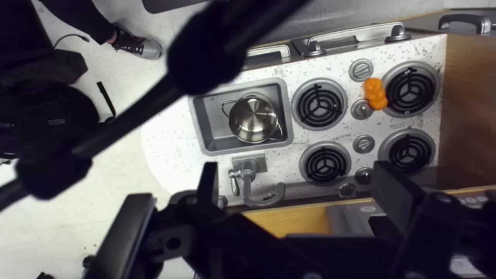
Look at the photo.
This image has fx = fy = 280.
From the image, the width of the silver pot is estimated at 0.13 meters.
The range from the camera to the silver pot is 0.75 meters.
